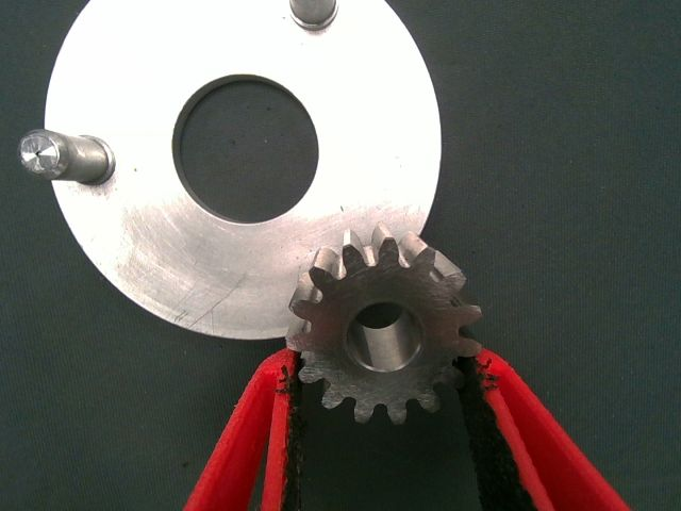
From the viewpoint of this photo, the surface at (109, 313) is 6.1 inches away.
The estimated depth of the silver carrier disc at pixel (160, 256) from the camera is 5.8 inches.
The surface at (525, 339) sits 6.4 inches from the camera.
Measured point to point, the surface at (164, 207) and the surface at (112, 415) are 3.4 inches apart.
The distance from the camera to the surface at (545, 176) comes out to 6.0 inches.
